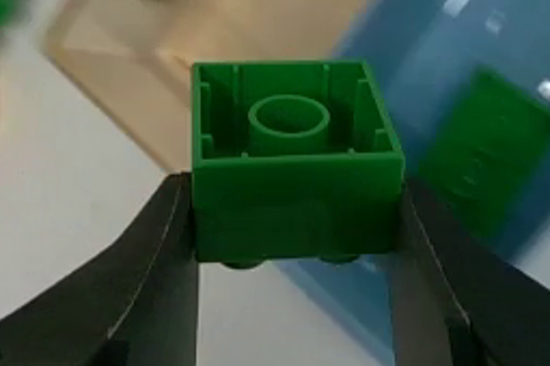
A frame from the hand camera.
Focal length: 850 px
(1) How wide must the gripper open to fit around the green brick seen at (294, 141)? Report lengths in cm. Leave out the unit.
Solution: 3.3
(2) How far back from the lens is the green brick seen at (294, 141)? Report lengths in cm. Leave out the unit.
Solution: 14.3
